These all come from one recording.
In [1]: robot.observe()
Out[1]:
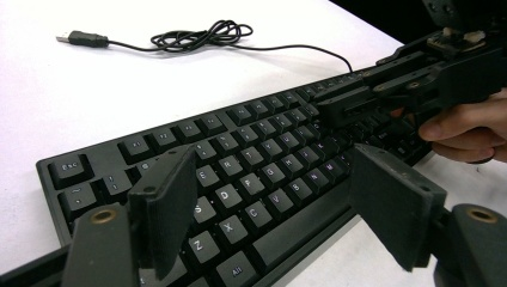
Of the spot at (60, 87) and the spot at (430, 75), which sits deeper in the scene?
the spot at (60, 87)
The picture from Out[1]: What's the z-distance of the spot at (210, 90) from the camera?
approximately 0.264 metres
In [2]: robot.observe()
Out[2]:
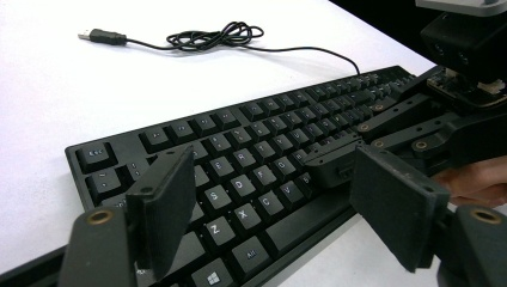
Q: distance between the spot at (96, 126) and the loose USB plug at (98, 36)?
approximately 0.129 metres
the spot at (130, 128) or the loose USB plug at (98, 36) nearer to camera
the spot at (130, 128)
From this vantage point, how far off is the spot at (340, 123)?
approximately 0.244 metres
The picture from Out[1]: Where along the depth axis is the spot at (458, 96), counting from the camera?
approximately 0.176 metres
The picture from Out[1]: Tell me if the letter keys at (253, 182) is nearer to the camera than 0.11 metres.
nope
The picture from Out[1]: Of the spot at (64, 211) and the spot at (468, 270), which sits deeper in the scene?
the spot at (64, 211)
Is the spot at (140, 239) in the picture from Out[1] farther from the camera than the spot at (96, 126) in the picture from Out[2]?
nope
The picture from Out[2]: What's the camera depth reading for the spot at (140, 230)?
approximately 0.069 metres
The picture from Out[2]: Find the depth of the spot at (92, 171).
approximately 0.155 metres
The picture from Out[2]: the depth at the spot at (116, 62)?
approximately 0.259 metres
